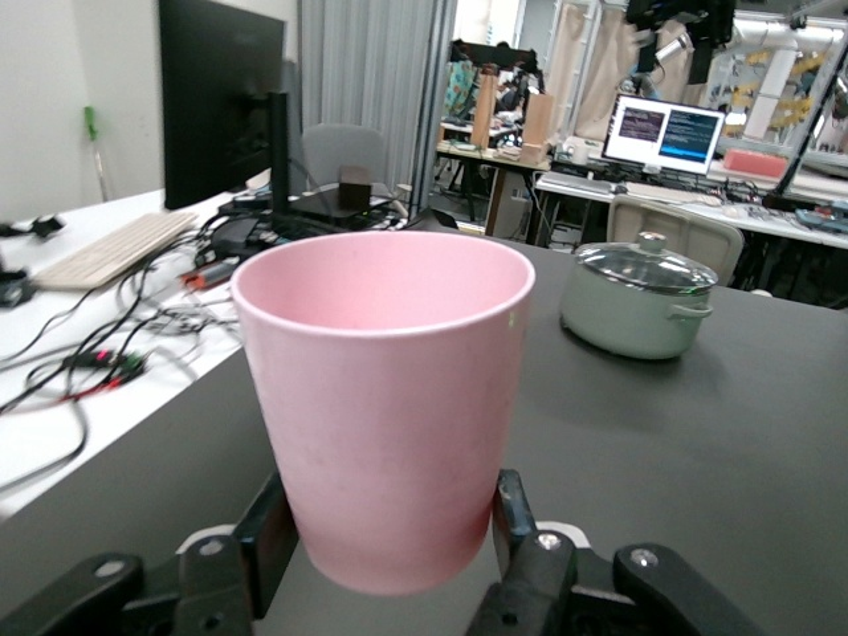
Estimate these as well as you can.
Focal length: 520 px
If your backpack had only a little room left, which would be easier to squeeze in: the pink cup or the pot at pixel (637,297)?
the pink cup
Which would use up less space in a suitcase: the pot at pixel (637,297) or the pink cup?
the pink cup
